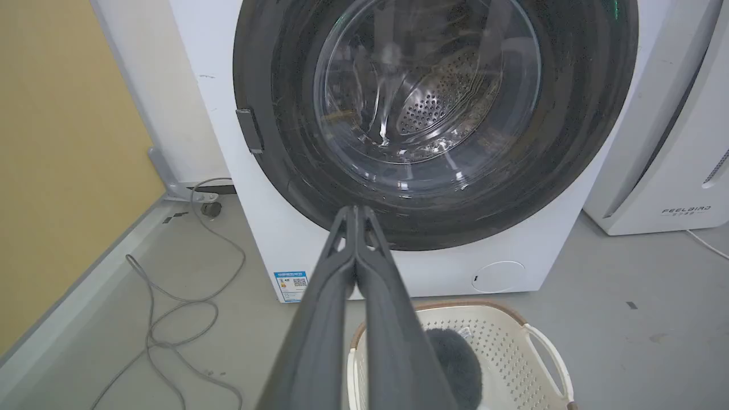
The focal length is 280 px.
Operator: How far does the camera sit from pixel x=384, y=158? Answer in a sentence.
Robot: Pixel x=384, y=158 is at a depth of 47.6 cm.
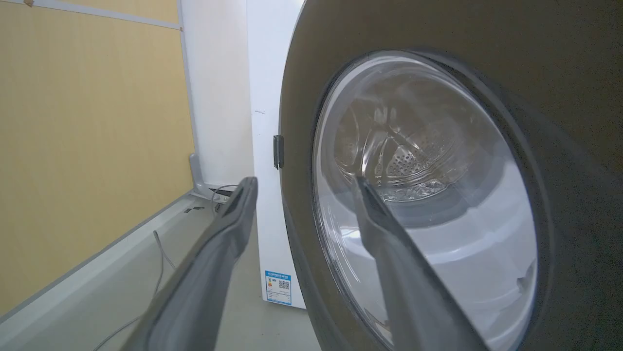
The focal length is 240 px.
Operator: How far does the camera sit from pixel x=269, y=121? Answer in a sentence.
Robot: Pixel x=269, y=121 is at a depth of 44.0 cm.
